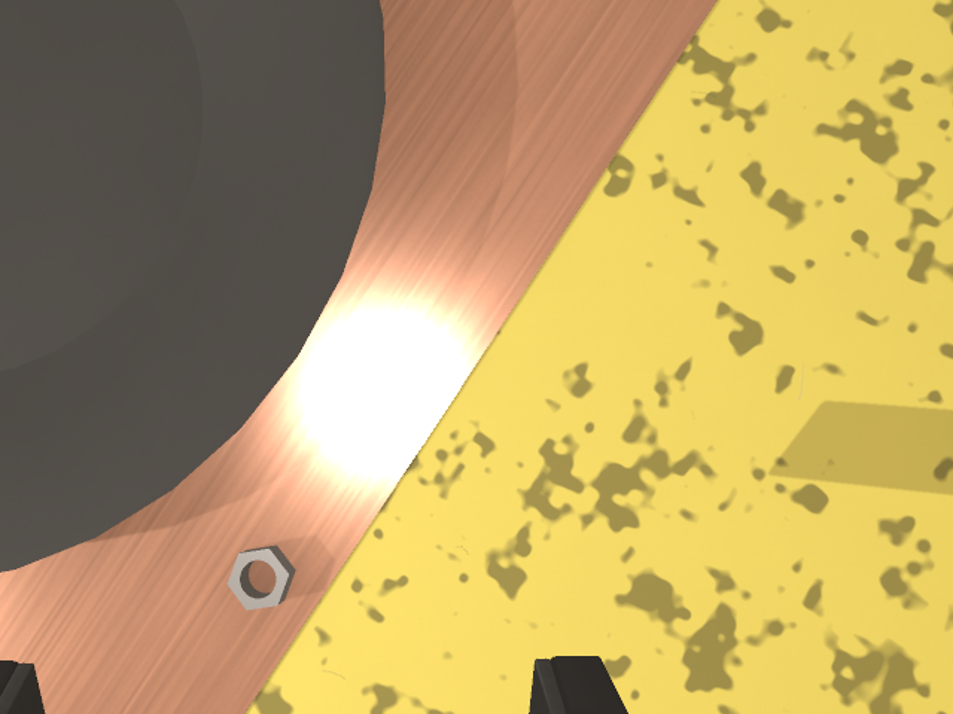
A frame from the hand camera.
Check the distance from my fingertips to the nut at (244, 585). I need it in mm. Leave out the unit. 80
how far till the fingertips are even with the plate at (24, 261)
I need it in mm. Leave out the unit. 116
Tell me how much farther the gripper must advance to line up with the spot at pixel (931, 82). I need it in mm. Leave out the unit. 108
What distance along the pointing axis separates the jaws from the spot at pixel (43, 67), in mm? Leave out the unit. 142
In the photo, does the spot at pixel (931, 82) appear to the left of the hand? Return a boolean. false
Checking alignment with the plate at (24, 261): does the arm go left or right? left
